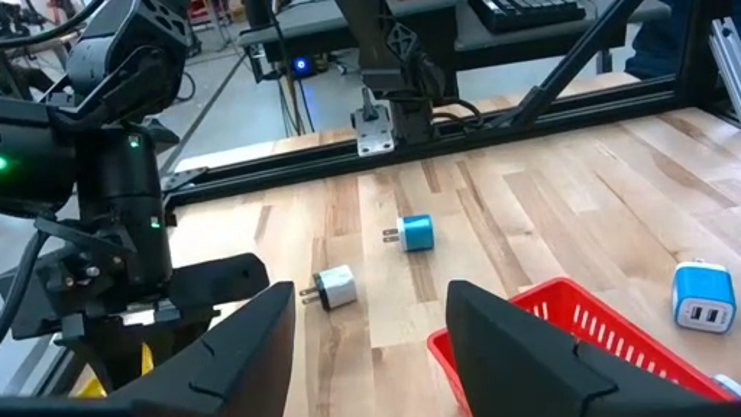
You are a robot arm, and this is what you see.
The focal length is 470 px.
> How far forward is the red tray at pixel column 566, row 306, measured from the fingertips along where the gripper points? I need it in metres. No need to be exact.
Approx. 0.18 m.
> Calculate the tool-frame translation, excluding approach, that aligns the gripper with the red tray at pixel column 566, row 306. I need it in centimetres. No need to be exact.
Go 15 cm to the right and 11 cm down.
